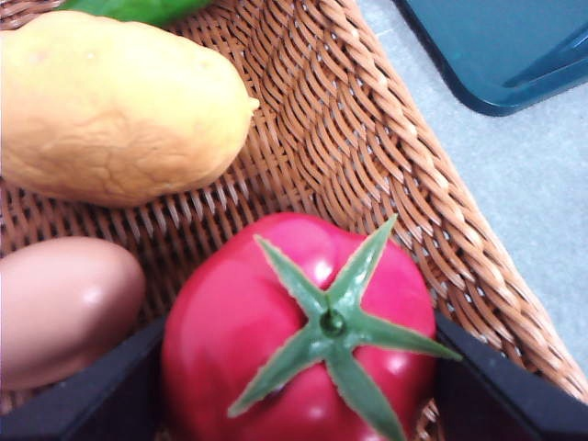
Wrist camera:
**How far into the scene is the tomato, counting from the camera?
A. 8.7 cm B. 5.4 cm**
A.

**How far into the scene is the yellow-orange fruit, counting from the camera?
A. 12.9 cm B. 62.1 cm C. 5.8 cm D. 28.3 cm**
A.

**Measure the sideways offset of the yellow-orange fruit from the jaws.
A. 5.9 cm to the left B. 5.9 cm to the right**
A.

